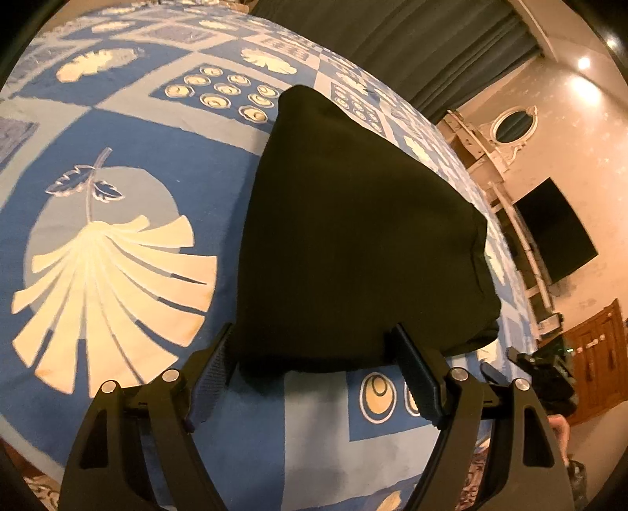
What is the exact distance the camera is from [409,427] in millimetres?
137

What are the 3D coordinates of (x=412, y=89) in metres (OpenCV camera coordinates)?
(1.231, -2.201, 2.272)

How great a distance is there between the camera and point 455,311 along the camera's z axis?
0.17 meters

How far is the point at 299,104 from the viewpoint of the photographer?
170mm

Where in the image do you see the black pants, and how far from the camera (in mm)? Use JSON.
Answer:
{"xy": [353, 236], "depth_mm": 139}

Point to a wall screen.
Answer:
(554, 228)

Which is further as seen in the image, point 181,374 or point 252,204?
point 252,204

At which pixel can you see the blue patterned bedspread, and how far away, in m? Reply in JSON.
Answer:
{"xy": [130, 146], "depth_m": 0.118}

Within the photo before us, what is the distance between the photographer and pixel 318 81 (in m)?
0.44

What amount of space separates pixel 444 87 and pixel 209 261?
3515 mm

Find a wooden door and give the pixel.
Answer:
[597,362]

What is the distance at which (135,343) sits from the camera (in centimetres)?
7.9

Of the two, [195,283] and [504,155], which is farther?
[504,155]

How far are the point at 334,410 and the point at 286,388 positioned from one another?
0.03 meters

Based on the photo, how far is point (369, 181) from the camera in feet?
0.53

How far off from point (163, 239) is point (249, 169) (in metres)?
0.09

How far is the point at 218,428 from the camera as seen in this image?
81 millimetres

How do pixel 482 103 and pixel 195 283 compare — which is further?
pixel 482 103

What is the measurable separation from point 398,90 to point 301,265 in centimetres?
326.3

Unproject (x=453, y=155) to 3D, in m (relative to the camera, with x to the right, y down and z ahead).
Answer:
(0.789, -0.620, 1.112)

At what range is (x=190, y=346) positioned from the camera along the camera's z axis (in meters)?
0.09
